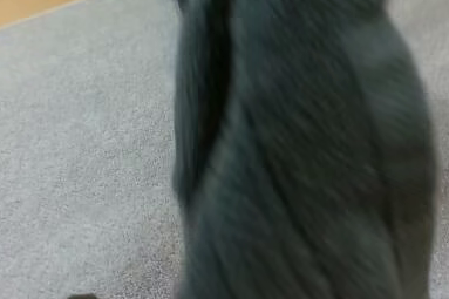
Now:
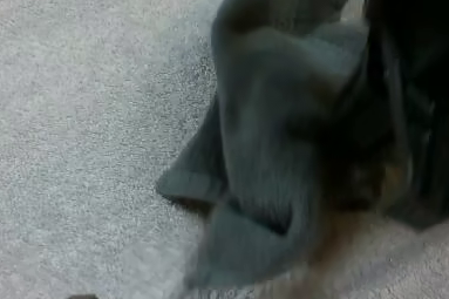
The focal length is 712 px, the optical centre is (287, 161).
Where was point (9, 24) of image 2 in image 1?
[64, 208]
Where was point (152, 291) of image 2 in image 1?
out of view
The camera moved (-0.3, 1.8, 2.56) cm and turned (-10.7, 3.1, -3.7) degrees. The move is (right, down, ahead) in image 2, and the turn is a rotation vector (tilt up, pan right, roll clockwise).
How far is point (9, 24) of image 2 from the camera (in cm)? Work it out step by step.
In image 1: (64, 208)
Lens distortion: small
With the camera's turn undone = (64, 208) rotated by (10.7, -3.1, 3.7) degrees = (21, 58)
Disparity in y = 58 - 24 = 34 px
Pixels from centre = 58 - 161 = -103 px
Depth = (focal length × move down - pixels from centre × move ahead) / disparity = (712 × 1.8 - (-103) × 2.56) / 34 = (1281.6 - (-263.68)) / 34 = 1545.28 / 34 = 45.4 cm
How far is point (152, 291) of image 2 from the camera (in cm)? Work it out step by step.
In image 1: out of view, so can't triangulate
Depth ≈ 37.7 cm
